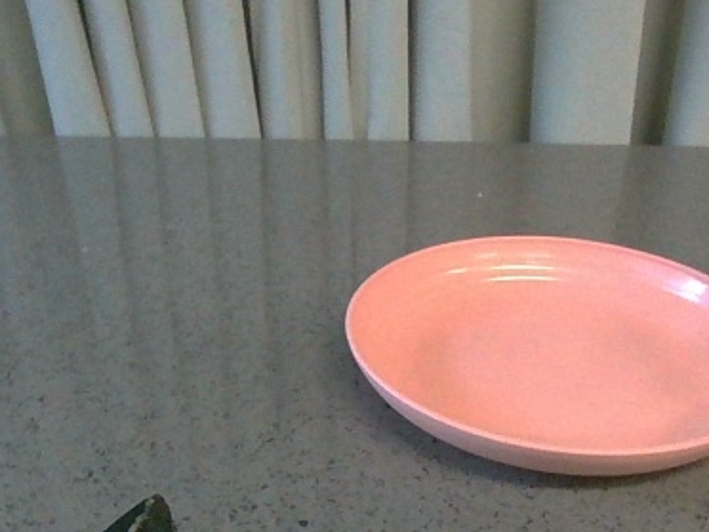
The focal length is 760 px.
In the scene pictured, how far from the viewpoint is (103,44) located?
2.311ft

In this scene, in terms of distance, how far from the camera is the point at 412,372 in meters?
0.336

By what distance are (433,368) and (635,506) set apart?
11.1 cm

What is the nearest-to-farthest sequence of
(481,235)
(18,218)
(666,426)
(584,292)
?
(666,426) < (584,292) < (481,235) < (18,218)

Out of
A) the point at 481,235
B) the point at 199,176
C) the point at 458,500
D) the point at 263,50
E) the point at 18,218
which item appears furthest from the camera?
the point at 263,50

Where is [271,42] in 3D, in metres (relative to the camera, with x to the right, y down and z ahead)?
(-0.070, -0.190, 0.686)

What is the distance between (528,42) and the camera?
0.711m

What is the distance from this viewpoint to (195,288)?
0.444m

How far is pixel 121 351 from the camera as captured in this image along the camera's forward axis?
1.241 ft

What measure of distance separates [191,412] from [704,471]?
8.29 inches

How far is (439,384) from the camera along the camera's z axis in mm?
332

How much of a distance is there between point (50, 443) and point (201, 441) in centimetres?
6.1

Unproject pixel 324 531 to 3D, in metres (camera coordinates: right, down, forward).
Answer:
(-0.010, 0.092, 0.257)

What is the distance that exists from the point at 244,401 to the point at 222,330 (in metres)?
0.070

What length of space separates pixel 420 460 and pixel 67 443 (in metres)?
0.142

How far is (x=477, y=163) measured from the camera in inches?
26.36

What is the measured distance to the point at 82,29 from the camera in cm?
70.9

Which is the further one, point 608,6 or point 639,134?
point 639,134

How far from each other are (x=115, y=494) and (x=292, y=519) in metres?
0.068

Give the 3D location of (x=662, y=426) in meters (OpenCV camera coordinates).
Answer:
(0.126, 0.065, 0.298)

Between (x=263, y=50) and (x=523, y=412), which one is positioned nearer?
(x=523, y=412)

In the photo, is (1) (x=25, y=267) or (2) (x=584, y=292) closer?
(2) (x=584, y=292)

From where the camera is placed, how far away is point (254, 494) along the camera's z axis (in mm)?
276
